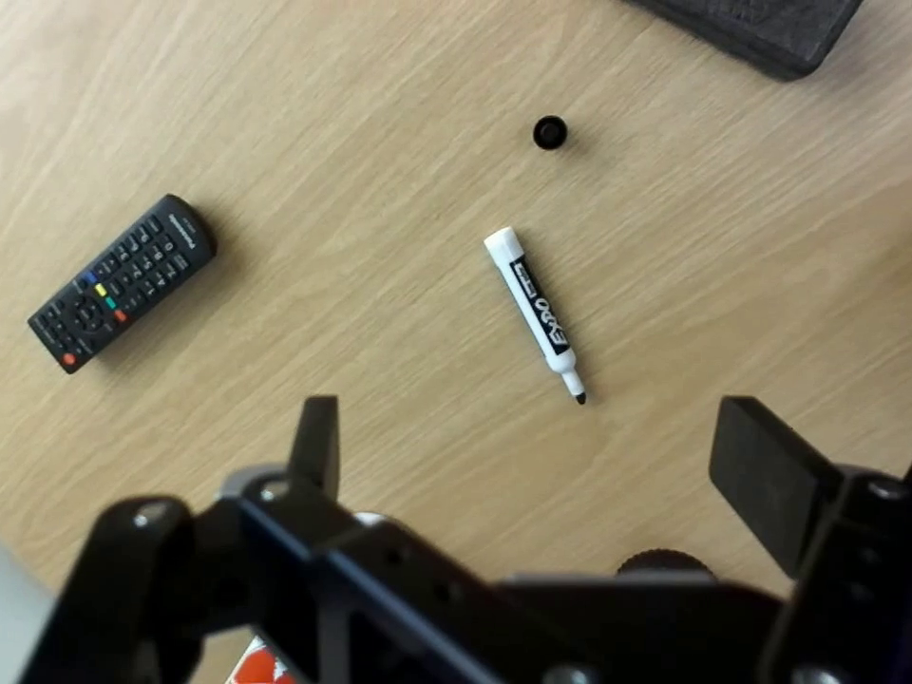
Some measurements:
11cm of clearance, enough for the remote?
Yes.
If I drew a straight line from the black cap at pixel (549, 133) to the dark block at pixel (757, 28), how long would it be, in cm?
10.8cm.
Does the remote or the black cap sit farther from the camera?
The remote.
